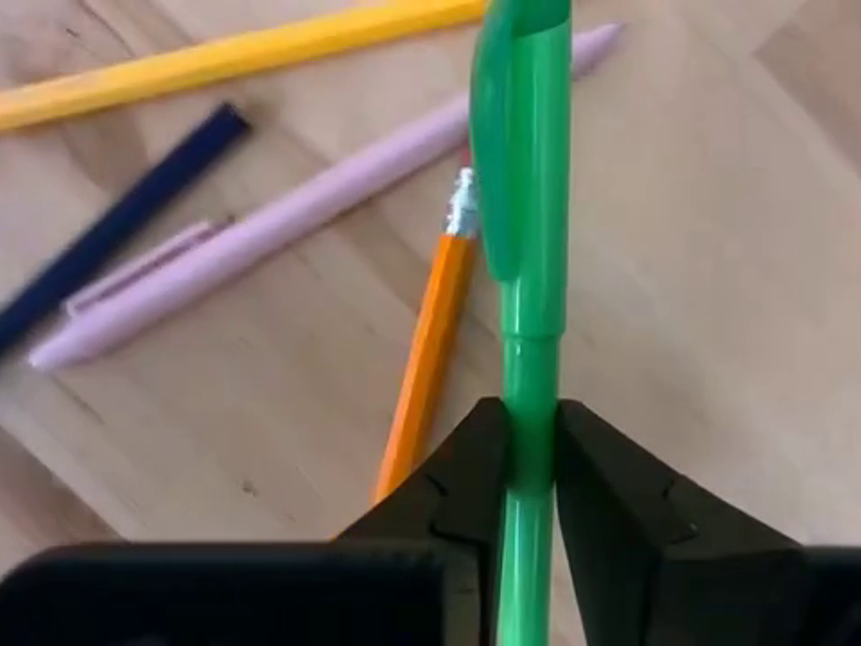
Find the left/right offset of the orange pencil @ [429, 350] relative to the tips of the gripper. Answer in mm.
Left 23 mm
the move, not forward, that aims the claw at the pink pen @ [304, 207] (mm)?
Left 52 mm; up 36 mm
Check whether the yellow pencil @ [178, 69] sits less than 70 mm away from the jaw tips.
No
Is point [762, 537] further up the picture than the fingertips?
No
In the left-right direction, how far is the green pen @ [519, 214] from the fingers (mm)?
Left 5 mm
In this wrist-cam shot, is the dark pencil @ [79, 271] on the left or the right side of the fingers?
Left
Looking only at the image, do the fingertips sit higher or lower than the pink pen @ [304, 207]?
Lower
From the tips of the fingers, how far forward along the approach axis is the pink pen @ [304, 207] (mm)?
37 mm
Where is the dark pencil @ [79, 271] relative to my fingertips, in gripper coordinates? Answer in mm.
Left 104 mm; up 22 mm; forward 33 mm
